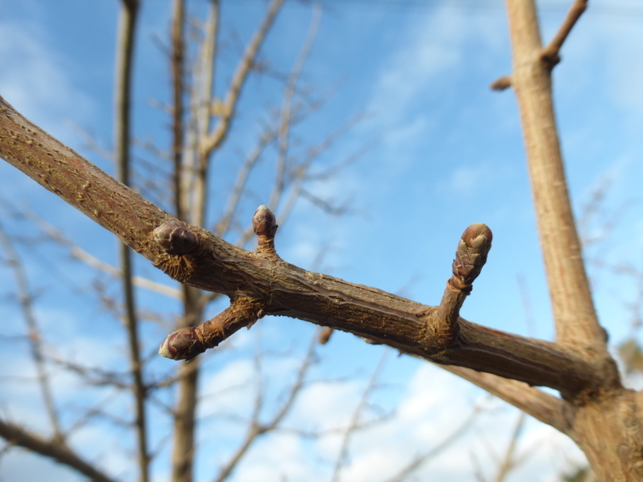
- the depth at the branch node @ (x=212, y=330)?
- About 8.0cm
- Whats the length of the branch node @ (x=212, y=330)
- About 1.7cm
